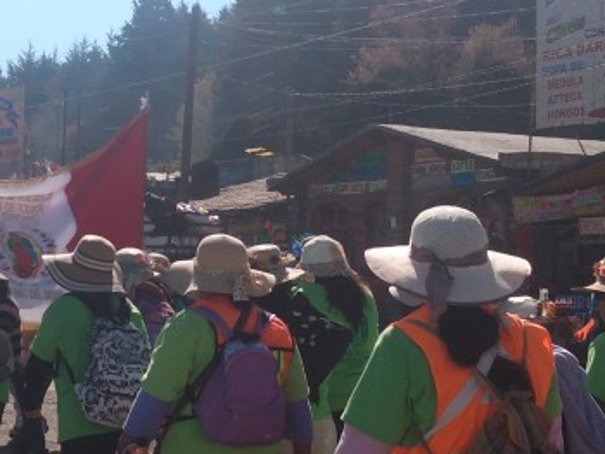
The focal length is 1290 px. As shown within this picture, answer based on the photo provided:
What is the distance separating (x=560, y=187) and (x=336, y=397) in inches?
690

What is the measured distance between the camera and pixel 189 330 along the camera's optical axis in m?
4.93

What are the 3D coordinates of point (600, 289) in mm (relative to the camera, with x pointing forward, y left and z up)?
(6112, -1356, -284)

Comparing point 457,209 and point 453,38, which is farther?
point 453,38

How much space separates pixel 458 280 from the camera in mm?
3704

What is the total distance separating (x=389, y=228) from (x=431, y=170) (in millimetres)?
1889

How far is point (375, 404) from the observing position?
139 inches

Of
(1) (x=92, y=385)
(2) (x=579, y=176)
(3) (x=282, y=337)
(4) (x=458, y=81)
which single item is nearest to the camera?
(3) (x=282, y=337)

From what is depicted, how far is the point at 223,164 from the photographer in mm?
55263

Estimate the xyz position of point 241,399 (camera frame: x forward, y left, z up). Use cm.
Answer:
(485, 23, -65)

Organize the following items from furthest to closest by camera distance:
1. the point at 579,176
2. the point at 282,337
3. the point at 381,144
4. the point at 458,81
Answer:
the point at 458,81 → the point at 381,144 → the point at 579,176 → the point at 282,337

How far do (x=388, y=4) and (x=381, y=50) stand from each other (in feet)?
24.7

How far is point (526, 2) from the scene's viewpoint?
6463 cm

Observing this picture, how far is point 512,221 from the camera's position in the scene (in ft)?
80.1

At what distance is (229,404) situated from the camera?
4837 mm

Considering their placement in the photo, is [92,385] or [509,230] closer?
[92,385]

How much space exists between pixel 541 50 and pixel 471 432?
24397 millimetres

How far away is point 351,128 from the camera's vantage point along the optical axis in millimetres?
56508

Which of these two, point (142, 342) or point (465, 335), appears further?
point (142, 342)

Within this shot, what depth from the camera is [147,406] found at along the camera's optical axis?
4871 mm

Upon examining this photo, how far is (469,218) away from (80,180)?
7204 mm

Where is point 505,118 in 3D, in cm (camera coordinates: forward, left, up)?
(5487, -837, 453)

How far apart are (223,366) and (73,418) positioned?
66.6 inches
